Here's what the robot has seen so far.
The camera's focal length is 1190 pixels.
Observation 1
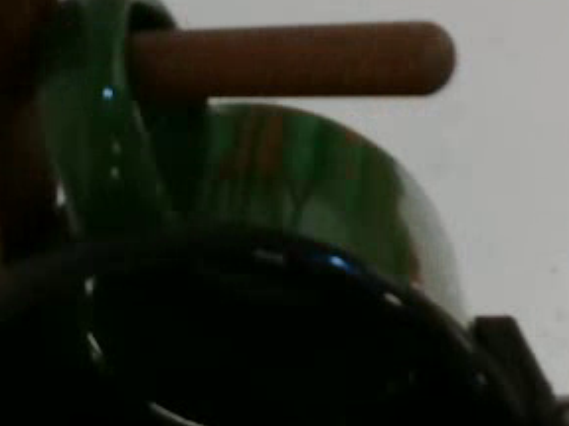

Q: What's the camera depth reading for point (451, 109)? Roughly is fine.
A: 54 cm
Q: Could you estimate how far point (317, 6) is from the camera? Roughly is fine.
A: 55 cm
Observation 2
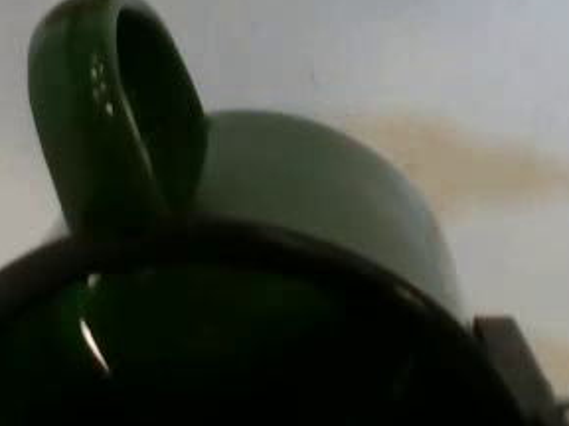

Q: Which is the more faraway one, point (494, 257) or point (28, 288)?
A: point (494, 257)
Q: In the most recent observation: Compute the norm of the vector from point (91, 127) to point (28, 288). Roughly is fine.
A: 2 cm
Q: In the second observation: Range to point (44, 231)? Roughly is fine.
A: 31 cm
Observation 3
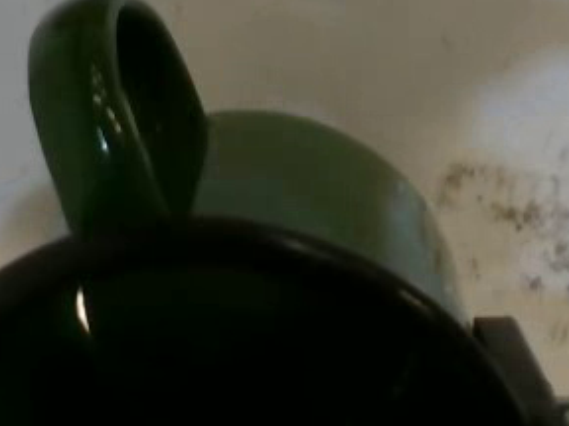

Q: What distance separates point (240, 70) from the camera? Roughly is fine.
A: 24 cm
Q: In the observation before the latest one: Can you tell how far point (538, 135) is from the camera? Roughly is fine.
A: 29 cm
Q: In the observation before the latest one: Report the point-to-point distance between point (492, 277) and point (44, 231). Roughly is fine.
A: 11 cm
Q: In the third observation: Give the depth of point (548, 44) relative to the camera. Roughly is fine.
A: 24 cm
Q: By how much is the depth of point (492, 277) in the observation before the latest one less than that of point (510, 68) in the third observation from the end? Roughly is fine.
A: 26 cm
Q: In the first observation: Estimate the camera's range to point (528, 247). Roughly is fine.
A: 51 cm
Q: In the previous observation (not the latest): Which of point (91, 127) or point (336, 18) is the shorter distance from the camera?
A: point (91, 127)
